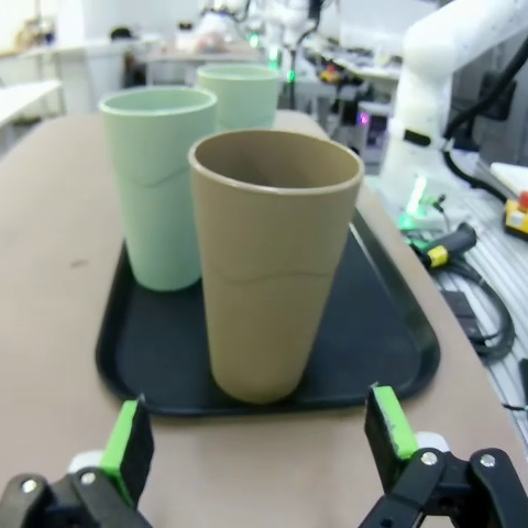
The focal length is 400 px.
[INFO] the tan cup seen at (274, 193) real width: 0.071 m
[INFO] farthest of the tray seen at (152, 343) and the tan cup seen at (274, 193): the tray
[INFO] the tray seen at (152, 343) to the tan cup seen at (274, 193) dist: 0.183 m
